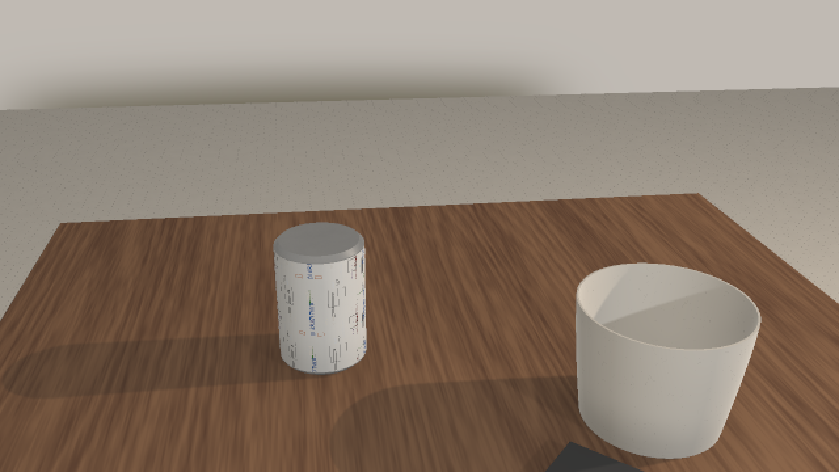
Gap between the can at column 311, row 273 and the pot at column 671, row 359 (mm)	173 mm
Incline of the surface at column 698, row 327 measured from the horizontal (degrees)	84°
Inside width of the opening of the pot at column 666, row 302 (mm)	127 mm
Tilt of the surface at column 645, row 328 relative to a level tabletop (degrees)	83°
